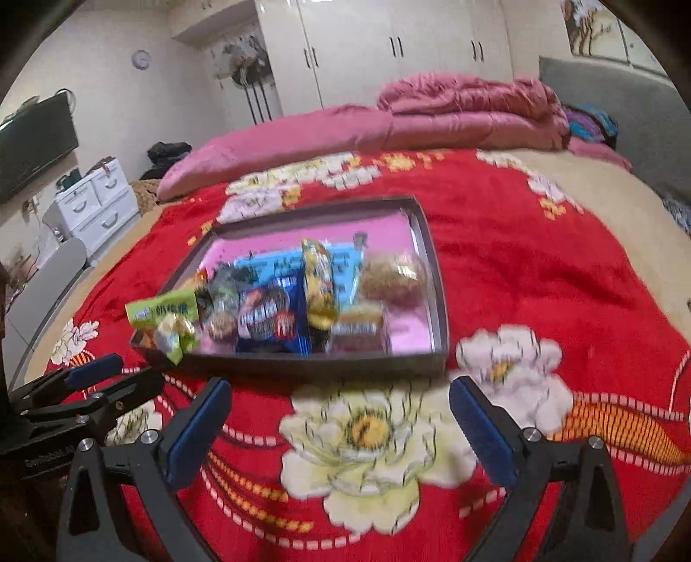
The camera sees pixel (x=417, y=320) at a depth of 21 cm.
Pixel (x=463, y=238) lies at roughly 26 cm from the camera.
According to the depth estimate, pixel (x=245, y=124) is 263 cm from the camera.
